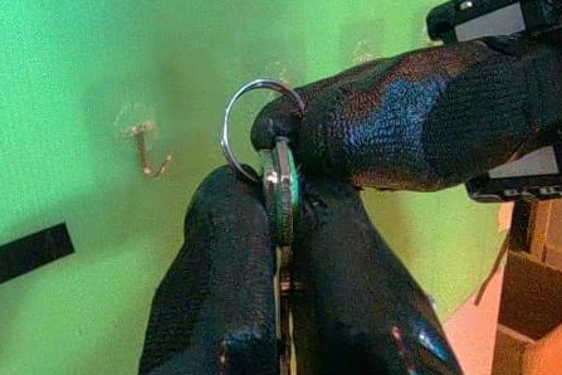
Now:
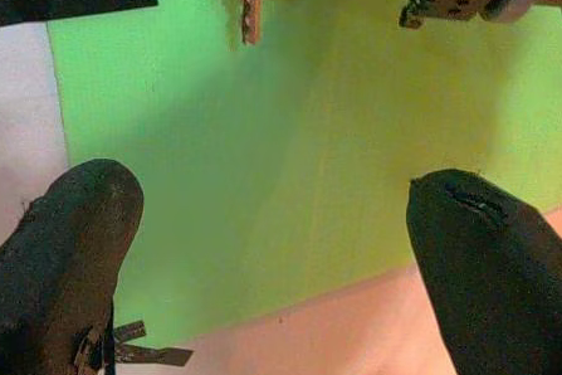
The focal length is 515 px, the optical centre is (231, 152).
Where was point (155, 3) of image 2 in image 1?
[71, 250]
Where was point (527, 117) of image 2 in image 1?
[422, 236]
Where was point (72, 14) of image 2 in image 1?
out of view
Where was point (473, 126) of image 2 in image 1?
hidden
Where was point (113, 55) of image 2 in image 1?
[33, 314]
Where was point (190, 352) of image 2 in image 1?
out of view
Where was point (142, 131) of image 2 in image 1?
out of view
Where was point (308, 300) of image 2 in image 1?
out of view
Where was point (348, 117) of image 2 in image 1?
hidden
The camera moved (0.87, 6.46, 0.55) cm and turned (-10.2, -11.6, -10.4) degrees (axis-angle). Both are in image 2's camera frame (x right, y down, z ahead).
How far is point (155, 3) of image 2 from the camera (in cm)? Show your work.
Match in image 1: (71, 250)
Lens distortion: small
Corrected for the turn = (71, 250) rotated by (10.2, 11.6, 10.4) degrees = (175, 136)
Parallax in y = 136 − 3 = 133 px
Pixels from centre = 136 − 152 = -16 px
Depth = (focal length × move down − pixels from centre × move ahead) ÷ parallax = (515 × 6.46 − (-16) × 0.55) ÷ 133 = (3326.9 − (-8.8)) ÷ 133 = 3335.7 ÷ 133 = 25.1 cm
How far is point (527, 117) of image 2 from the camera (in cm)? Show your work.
Match in image 1: (422, 236)
Lens distortion: small
Corrected for the turn = (422, 236) rotated by (10.2, 11.6, 10.4) degrees = (534, 193)
Parallax in y = 193 − 117 = 76 px
Pixels from centre = 193 − 152 = 41 px
Depth = (focal length × move down − pixels from centre × move ahead) ÷ parallax = (515 × 6.46 − 41 × 0.55) ÷ 76 = (3326.9 − 22.55) ÷ 76 = 3304.35 ÷ 76 = 43.5 cm
